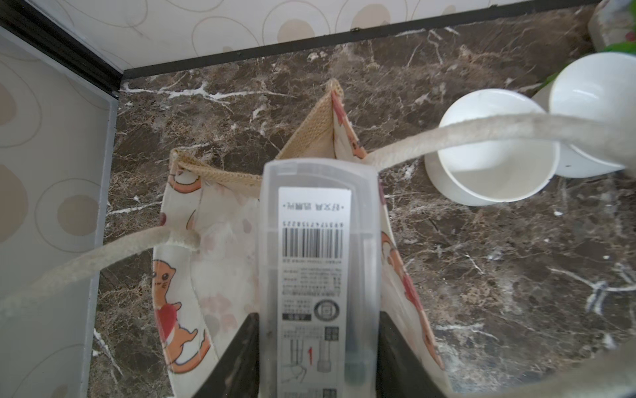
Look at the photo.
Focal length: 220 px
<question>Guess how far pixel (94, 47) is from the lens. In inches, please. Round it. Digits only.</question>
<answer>13</answer>
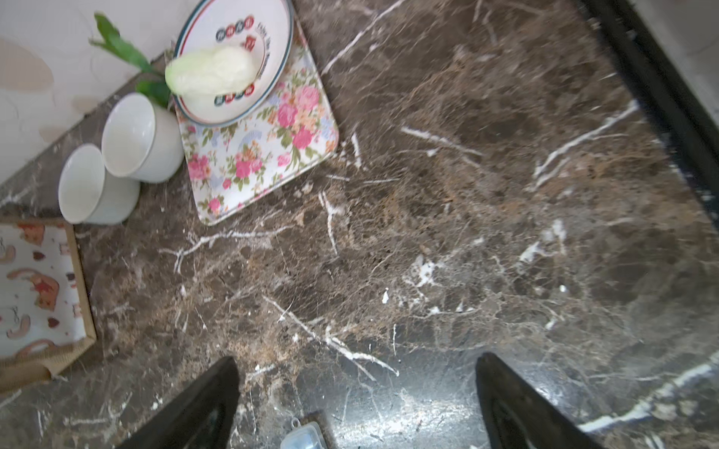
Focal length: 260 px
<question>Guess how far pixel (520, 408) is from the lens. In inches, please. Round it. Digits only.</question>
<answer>3</answer>
